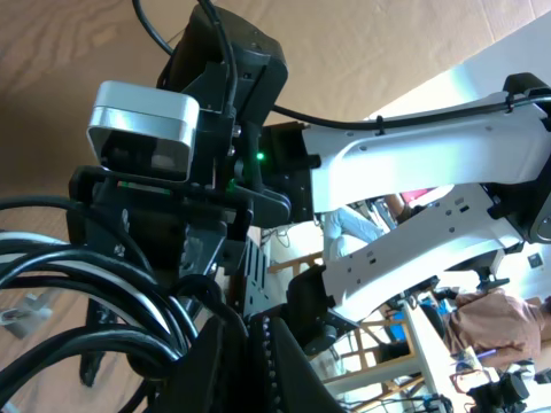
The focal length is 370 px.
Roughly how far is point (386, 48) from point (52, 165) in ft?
2.392

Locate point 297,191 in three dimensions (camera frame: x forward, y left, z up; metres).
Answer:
(0.289, -0.016, 0.012)

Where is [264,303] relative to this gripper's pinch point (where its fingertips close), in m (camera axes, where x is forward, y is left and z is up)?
(0.487, 0.010, -0.117)

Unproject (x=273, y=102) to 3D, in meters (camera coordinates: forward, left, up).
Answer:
(0.246, 0.002, 0.068)

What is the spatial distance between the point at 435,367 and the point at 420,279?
1430mm

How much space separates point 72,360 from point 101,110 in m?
0.256

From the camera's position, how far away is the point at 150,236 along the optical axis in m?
0.193

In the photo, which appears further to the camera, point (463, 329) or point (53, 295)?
point (463, 329)

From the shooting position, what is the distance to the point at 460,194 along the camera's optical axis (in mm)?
373

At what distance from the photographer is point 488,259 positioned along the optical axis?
0.397 metres

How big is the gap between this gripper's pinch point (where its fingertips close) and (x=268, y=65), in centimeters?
17.3

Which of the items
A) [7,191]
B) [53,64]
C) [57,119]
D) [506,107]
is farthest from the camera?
[53,64]

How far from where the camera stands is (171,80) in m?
0.231

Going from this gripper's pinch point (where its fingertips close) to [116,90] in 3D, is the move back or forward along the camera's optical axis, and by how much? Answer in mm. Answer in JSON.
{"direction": "forward", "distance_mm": 48}

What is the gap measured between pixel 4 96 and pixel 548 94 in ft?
1.639

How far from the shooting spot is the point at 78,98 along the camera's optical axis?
1.543ft

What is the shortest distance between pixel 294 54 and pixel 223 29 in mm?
670

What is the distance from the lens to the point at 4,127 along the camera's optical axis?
0.348 m

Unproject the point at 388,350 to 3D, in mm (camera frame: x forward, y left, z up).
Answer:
(2609, -765, -985)

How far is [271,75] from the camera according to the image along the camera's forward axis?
22.8 centimetres

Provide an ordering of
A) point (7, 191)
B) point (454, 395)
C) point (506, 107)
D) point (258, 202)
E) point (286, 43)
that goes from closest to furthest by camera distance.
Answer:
point (258, 202) < point (506, 107) < point (7, 191) < point (286, 43) < point (454, 395)

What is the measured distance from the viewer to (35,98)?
15.86 inches

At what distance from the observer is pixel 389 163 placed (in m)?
0.295

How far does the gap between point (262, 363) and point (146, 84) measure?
26.61 inches

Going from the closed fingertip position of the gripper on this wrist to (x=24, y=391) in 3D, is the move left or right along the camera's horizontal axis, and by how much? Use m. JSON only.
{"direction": "left", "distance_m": 0.177}

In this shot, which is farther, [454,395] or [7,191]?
[454,395]

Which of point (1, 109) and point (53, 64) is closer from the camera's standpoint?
point (1, 109)
